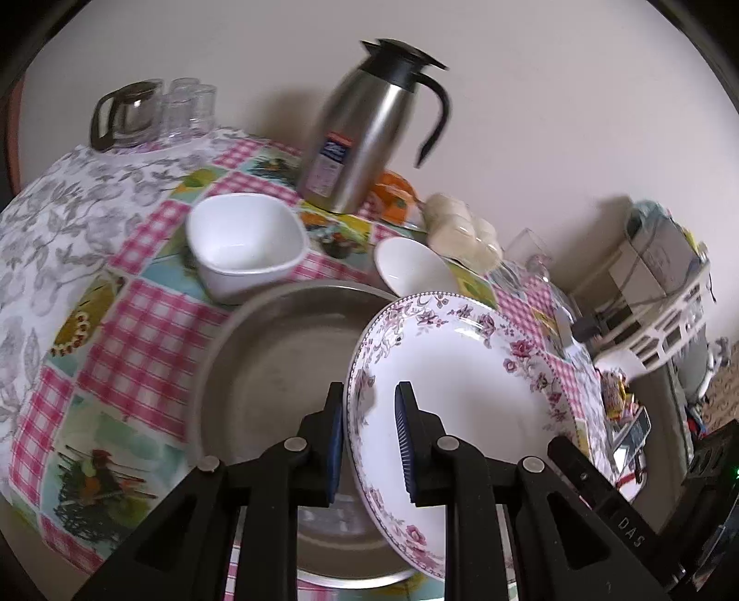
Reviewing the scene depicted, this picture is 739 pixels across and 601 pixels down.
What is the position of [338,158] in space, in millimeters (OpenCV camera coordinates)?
(-40, -214, 337)

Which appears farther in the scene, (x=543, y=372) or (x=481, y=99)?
(x=481, y=99)

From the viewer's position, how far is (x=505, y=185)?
538 mm

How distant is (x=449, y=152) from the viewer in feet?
1.640

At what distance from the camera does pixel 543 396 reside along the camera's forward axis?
0.183 metres

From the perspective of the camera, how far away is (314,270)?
0.322m

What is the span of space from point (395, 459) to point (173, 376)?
0.602 ft

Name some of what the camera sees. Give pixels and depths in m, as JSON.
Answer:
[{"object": "steel pan", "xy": [276, 359], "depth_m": 0.197}, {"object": "floral plate", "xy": [462, 388], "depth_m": 0.185}]

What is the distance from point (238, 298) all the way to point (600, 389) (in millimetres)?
793

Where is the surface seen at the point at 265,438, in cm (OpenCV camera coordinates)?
(-6.9, 8.1, 17.1)

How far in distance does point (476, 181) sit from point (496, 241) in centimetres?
18.2

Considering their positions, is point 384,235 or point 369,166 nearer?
point 369,166

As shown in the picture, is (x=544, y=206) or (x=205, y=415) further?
(x=544, y=206)

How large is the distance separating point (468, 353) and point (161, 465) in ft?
0.801

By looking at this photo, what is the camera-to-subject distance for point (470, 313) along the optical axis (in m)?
0.195

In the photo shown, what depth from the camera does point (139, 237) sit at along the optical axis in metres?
0.232

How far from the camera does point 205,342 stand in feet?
0.713

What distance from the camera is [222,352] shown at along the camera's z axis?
0.544ft
